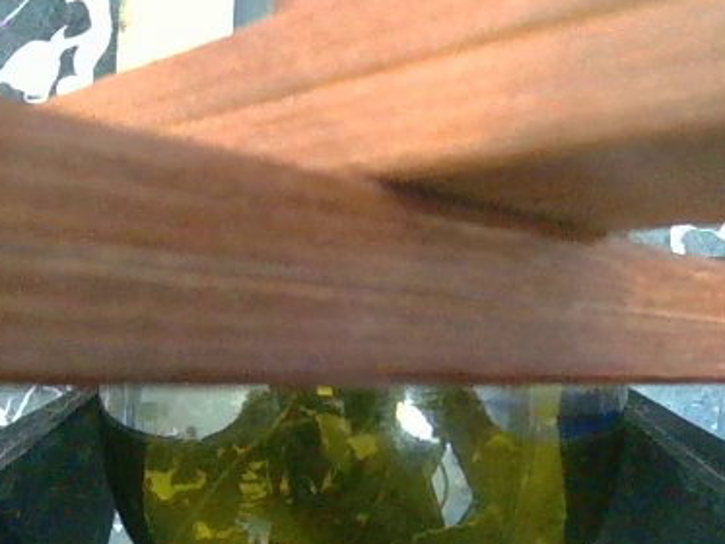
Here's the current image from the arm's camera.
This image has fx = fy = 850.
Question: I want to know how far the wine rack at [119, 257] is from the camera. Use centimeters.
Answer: Roughly 3.7 centimeters from the viewpoint.

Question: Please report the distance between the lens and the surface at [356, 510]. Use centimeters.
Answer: Roughly 9.0 centimeters.

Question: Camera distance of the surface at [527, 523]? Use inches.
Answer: It's about 3.8 inches away.

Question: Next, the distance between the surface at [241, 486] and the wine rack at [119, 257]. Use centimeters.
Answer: The distance is about 6.1 centimeters.

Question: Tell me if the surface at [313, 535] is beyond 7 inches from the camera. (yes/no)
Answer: no

